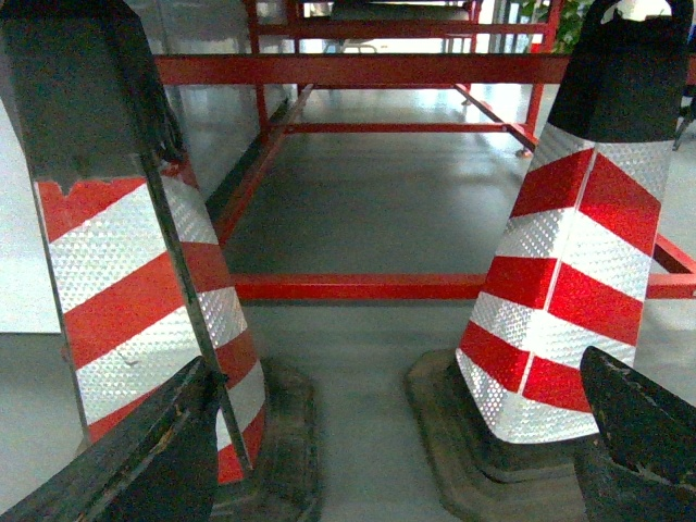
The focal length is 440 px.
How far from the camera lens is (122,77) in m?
0.364

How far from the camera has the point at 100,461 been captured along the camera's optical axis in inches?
2.64

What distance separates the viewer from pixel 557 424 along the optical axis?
597 millimetres

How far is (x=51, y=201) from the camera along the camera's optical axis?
1.300 feet

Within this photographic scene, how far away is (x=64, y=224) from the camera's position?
404mm

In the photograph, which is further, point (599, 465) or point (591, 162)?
point (591, 162)

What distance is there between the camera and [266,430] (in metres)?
0.660

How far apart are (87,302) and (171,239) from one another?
110 mm

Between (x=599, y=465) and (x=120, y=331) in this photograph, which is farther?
(x=120, y=331)

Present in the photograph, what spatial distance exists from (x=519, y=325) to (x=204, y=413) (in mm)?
513

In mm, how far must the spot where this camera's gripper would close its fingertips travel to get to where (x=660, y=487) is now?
53

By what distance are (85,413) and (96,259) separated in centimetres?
17.1

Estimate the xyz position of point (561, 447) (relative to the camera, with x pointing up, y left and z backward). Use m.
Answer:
(-0.251, -0.291, -0.620)

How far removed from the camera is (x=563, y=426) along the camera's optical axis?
1.971ft

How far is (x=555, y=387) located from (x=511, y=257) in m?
0.180

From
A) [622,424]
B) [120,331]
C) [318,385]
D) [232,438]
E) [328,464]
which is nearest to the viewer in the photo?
[622,424]

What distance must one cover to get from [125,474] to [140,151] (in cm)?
38.0

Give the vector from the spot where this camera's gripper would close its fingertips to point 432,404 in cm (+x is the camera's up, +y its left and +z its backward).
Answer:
(-20.3, -11.9, -64.3)

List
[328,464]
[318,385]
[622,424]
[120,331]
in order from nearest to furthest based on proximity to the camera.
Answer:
[622,424], [120,331], [328,464], [318,385]

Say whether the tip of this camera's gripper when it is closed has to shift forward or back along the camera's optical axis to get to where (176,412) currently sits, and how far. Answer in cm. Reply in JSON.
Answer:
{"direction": "back", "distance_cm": 2.0}

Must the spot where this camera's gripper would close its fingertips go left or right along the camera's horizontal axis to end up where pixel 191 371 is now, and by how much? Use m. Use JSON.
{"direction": "left", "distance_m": 0.042}

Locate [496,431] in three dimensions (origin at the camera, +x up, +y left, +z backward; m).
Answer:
(-0.222, -0.193, -0.605)

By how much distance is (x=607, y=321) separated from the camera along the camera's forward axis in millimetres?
541

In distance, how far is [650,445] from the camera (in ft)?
0.260

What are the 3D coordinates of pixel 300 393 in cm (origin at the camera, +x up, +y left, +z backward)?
(-20.4, 9.3, -73.4)

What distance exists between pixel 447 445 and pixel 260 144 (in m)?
1.599
